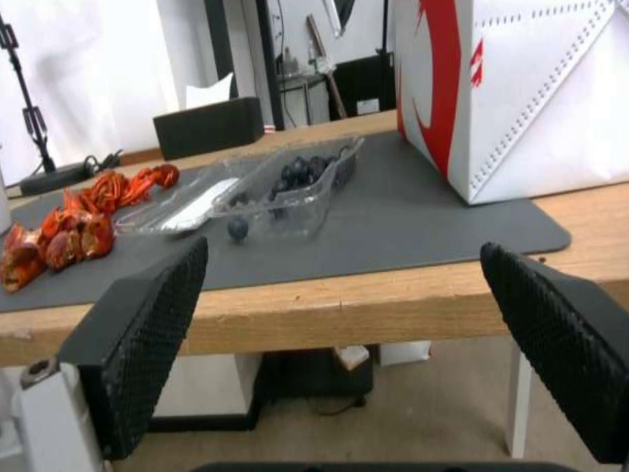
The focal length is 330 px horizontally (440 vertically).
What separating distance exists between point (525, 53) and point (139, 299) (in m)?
0.258

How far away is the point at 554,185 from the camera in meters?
0.246

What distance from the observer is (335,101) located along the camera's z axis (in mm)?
2659

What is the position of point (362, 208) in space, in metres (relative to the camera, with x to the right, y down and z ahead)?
(0.043, -0.018, 0.294)

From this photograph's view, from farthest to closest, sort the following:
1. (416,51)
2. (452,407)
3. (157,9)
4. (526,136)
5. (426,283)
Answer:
(452,407) > (157,9) > (416,51) > (526,136) > (426,283)

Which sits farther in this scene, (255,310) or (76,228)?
(76,228)

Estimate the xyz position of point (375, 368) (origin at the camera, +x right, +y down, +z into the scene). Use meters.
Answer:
(0.225, 0.365, 1.204)

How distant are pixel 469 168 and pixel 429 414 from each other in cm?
91.6

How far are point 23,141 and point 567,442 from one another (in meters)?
1.618

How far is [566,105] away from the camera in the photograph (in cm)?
23.0

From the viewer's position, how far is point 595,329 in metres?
0.074

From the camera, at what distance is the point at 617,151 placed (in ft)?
0.766

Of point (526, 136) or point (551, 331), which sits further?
point (526, 136)

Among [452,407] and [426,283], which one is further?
[452,407]

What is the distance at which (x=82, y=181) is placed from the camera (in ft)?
2.541

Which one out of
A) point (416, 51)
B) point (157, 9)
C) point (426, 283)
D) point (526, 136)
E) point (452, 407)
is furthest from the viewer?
point (452, 407)

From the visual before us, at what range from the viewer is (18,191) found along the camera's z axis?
0.775 meters

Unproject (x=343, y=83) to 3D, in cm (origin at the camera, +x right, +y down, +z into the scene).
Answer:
(24.1, -94.1, 269.9)

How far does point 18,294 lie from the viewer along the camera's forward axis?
11.03 inches

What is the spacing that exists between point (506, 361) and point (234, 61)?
3.852 feet

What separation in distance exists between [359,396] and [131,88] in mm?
959

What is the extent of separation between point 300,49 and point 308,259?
8.413ft

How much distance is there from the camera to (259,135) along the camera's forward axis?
0.801m
